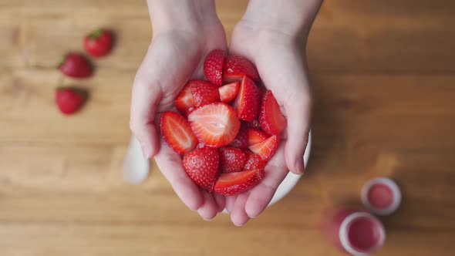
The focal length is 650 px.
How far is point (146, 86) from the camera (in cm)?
50.2
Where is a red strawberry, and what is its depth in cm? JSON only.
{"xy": [214, 124], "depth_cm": 51.8}
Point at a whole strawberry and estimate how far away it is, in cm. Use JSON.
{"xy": [203, 166], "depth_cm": 50.3}
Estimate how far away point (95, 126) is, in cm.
64.0
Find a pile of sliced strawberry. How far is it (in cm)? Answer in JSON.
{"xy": [224, 126], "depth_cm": 51.3}
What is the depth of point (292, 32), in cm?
54.9
